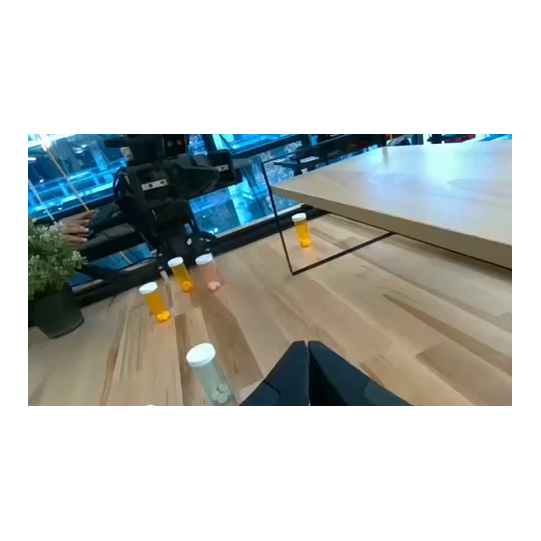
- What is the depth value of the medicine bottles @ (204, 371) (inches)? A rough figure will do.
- The camera is separated from the medicine bottles @ (204, 371) by 11 inches.
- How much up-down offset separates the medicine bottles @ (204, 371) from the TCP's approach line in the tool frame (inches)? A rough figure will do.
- In gripper coordinates, the vertical delta from the gripper's pointing axis to the medicine bottles @ (204, 371) is 4 inches down.
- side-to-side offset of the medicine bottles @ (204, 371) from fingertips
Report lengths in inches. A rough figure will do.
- The arm's lateral step to align the jaws with the medicine bottles @ (204, 371) is 3 inches to the left.
